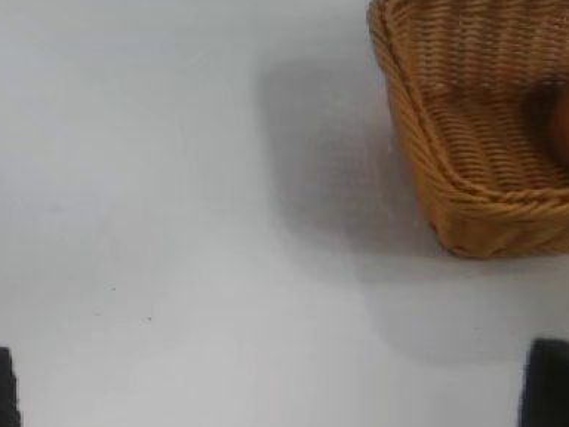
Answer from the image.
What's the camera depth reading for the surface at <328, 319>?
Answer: approx. 43.2 cm
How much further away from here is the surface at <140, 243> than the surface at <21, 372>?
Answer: approx. 34.2 cm
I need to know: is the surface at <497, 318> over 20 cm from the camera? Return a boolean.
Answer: true
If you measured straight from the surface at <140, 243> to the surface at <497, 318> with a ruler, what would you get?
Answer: approx. 21.3 cm
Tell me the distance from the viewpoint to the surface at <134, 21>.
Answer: approx. 59.0 cm
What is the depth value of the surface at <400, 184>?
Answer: approx. 50.2 cm
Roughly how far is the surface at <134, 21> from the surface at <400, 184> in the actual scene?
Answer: approx. 24.5 cm
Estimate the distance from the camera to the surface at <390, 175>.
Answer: approx. 50.7 cm
